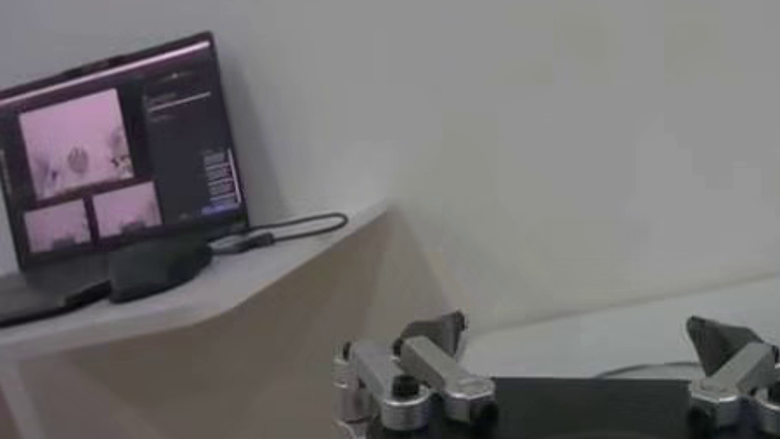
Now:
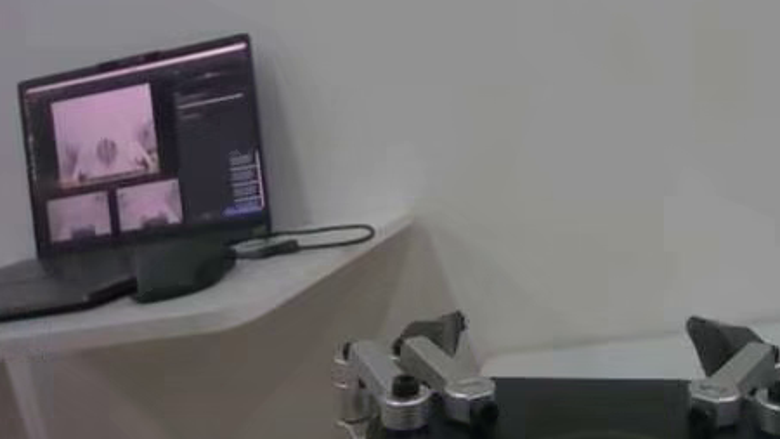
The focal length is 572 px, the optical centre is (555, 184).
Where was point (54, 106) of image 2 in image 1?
[22, 118]
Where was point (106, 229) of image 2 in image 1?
[85, 237]
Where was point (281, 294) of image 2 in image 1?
[255, 284]
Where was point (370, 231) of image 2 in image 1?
[343, 219]
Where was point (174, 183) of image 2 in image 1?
[149, 186]
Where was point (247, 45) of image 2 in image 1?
[210, 44]
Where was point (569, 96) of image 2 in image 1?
[535, 73]
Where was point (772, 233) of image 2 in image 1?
[743, 195]
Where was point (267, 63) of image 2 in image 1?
[233, 61]
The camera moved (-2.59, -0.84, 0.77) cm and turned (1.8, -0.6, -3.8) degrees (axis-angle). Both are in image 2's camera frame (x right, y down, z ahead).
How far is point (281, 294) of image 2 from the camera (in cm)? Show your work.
Match in image 1: (255, 284)
Lens distortion: small
With the camera's turn undone = (255, 284) rotated by (-1.8, 0.6, 3.8) degrees = (254, 282)
Shift in x = 254 − 281 = -27 px
Pixels from centre = 254 − 555 = -301 px
Depth = (focal length × move right − pixels from centre × move ahead) ÷ shift = (572 × (-2.59) − (-301) × 0.77) ÷ (-27) = (-1481.48 − (-231.77)) ÷ (-27) = -1249.71 ÷ (-27) = 46.3 cm
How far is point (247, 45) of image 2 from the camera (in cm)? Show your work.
Match in image 1: (210, 44)
Lens distortion: small
With the camera's turn undone = (210, 44) rotated by (-1.8, 0.6, 3.8) degrees = (230, 42)
Shift in x = 230 − 247 = -17 px
Pixels from centre = 230 − 555 = -325 px
Depth = (focal length × move right − pixels from centre × move ahead) ÷ shift = (572 × (-2.59) − (-325) × 0.77) ÷ (-17) = (-1481.48 − (-250.25)) ÷ (-17) = -1231.23 ÷ (-17) = 72.4 cm
